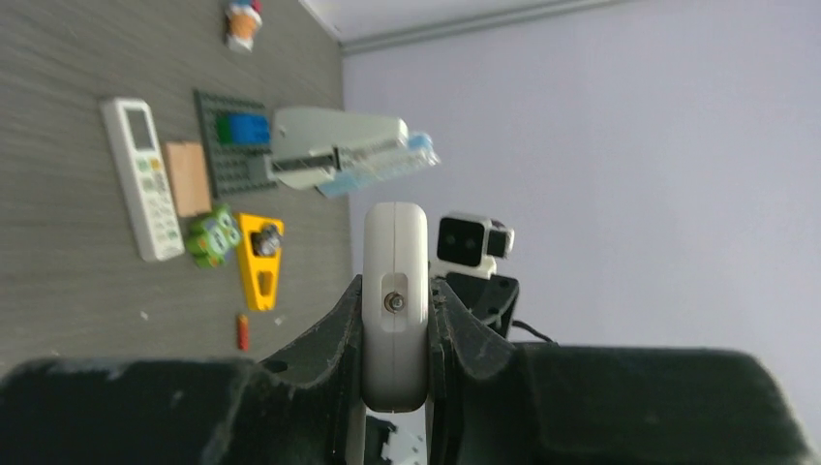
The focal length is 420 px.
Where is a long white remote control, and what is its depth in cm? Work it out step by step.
Pixel: (127, 111)
Endpoints: (123, 98), (163, 259)
Size in pixels = √((163 - 123)² + (259 - 98)²) = 166 px
Physical size ≈ 15.1 cm
Distance from the camera = focal length × physical size / size in pixels = 420 × 15.1 / 166 = 38.2 cm
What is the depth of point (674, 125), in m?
0.795
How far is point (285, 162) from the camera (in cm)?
55.4
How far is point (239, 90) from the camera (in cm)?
56.4
